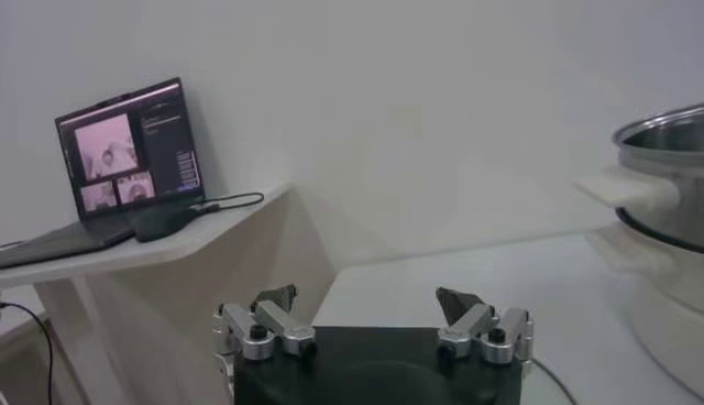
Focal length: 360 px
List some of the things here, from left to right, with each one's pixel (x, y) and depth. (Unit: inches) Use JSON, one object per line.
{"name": "black laptop", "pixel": [127, 155], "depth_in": 31.5}
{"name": "black computer mouse", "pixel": [157, 223], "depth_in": 20.4}
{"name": "white cooking pot", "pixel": [656, 192], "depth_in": 10.6}

